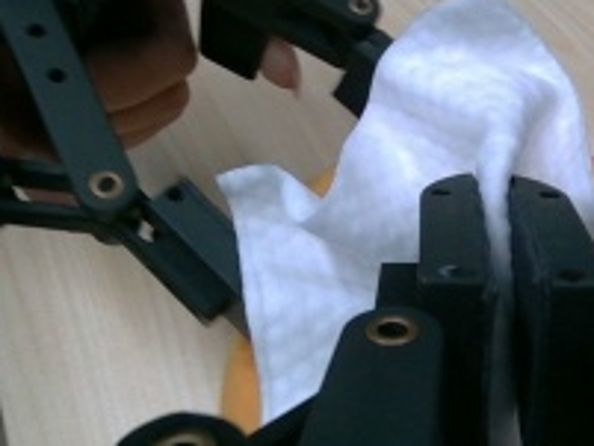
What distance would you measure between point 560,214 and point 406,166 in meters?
0.044

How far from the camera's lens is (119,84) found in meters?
0.176

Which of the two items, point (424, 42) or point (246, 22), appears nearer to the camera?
point (424, 42)

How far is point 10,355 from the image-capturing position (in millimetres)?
237

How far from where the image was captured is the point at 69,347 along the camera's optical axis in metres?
0.234

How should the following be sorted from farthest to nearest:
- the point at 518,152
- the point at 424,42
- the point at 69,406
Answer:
the point at 69,406 > the point at 424,42 > the point at 518,152

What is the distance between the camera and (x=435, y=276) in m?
0.073

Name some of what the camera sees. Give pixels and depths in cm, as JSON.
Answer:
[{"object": "white wet wipe", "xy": [450, 143], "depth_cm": 12.8}]

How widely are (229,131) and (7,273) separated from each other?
0.096 meters

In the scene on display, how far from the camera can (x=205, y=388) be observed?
21.5 cm

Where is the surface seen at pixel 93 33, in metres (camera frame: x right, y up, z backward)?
(-0.050, 0.048, -0.173)

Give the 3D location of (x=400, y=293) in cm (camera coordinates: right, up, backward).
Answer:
(1.4, -0.9, -8.4)

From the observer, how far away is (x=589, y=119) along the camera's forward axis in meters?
0.246

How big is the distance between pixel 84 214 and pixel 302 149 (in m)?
0.150

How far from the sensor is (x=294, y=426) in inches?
2.69

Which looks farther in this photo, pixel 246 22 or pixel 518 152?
pixel 246 22

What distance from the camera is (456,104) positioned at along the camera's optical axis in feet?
0.413

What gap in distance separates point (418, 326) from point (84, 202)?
0.235 feet
